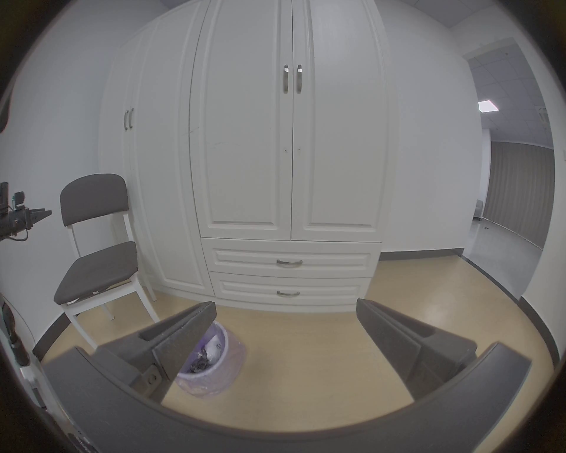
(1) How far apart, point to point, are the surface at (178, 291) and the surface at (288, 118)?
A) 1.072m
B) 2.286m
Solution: A) 1.072m
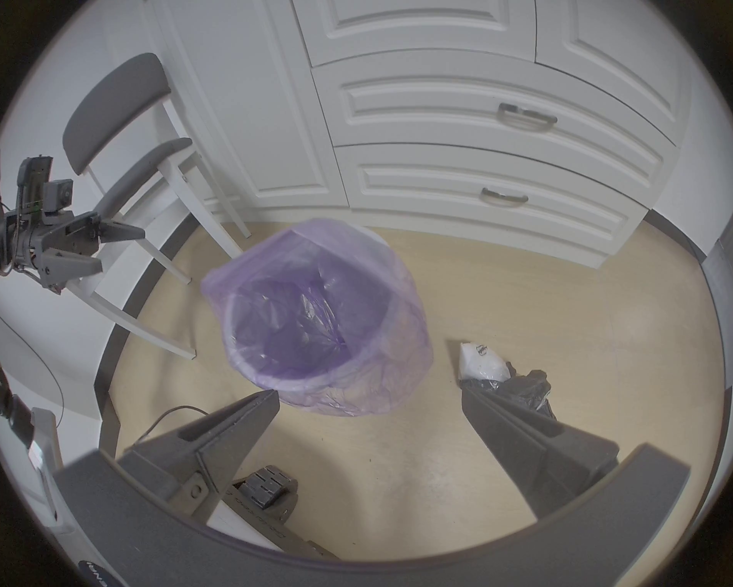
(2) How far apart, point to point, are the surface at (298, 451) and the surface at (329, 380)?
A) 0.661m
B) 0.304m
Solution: B) 0.304m
